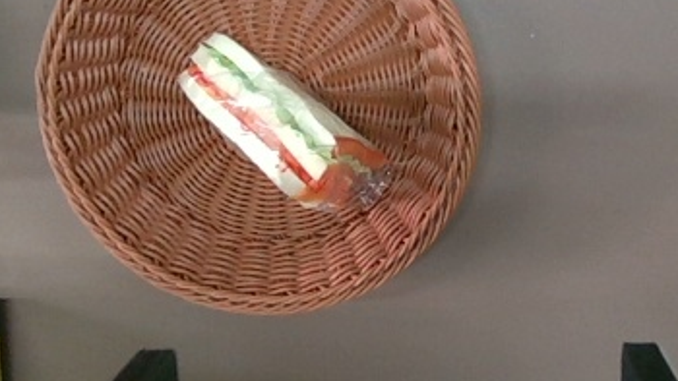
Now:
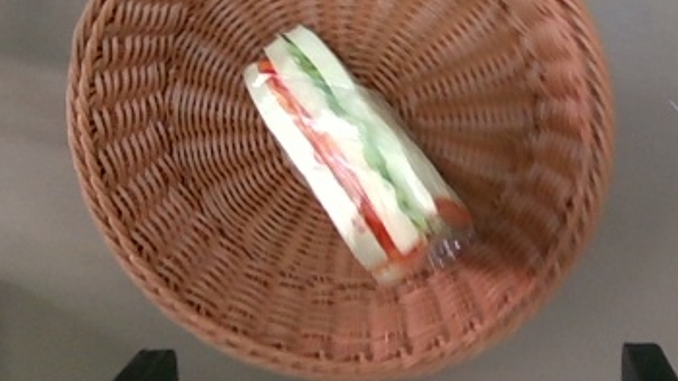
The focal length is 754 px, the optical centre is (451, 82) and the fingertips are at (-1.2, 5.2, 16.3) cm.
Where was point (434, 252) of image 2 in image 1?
[366, 195]
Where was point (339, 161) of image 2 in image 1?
[259, 125]
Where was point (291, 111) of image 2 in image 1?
[218, 98]
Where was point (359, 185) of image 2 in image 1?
[277, 139]
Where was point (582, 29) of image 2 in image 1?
out of view
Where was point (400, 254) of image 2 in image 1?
[316, 182]
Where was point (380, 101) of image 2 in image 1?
[290, 78]
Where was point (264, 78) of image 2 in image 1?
[194, 79]
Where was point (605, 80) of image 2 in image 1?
[458, 23]
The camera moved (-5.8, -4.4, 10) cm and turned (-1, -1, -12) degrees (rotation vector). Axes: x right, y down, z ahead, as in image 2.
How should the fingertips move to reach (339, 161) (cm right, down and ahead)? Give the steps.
Same point in image 1: (259, 125)
Lens distortion: small
With the camera's turn undone = (259, 125) rotated by (1, 1, 12) degrees = (270, 72)
Shift in y = 72 − 161 = -89 px
Pixels from centre = 72 − 82 = -10 px
Depth = (focal length × move down − pixels from centre × move ahead) ÷ shift = (754 × (-4.4) − (-10) × 10) ÷ (-89) = (-3317.6 − (-100)) ÷ (-89) = -3217.6 ÷ (-89) = 36.2 cm
Right of the camera = (x − centre x) × depth ÷ focal length = (339 − 451) × 36.2 ÷ 754 = -5.4 cm
Down from the camera = (y − centre y) × depth ÷ focal length = (161 − 82) × 36.2 ÷ 754 = 3.8 cm
Offset = (right, down, depth) − fingertips = (-5.4, 3.8, 36.2) − (-1.2, 5.2, 16.3) = (-4.2, -1.4, 19.9) cm
Between the fingers? no
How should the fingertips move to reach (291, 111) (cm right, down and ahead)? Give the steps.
Same point in image 1: (218, 98)
Lens distortion: small
With the camera's turn undone = (218, 98) rotated by (1, 1, 12) degrees = (235, 38)
Shift in y = 38 − 111 = -73 px
Pixels from centre = 38 − 82 = -44 px
Depth = (focal length × move down − pixels from centre × move ahead) ÷ shift = (754 × (-4.4) − (-44) × 10) ÷ (-73) = (-3317.6 − (-440)) ÷ (-73) = -2877.6 ÷ (-73) = 39.4 cm
Right of the camera = (x − centre x) × depth ÷ focal length = (291 − 451) × 39.4 ÷ 754 = -8.4 cm
Down from the camera = (y − centre y) × depth ÷ focal length = (111 − 82) × 39.4 ÷ 754 = 1.5 cm
Offset = (right, down, depth) − fingertips = (-8.4, 1.5, 39.4) − (-1.2, 5.2, 16.3) = (-7.2, -3.7, 23.1) cm
Between the fingers? no
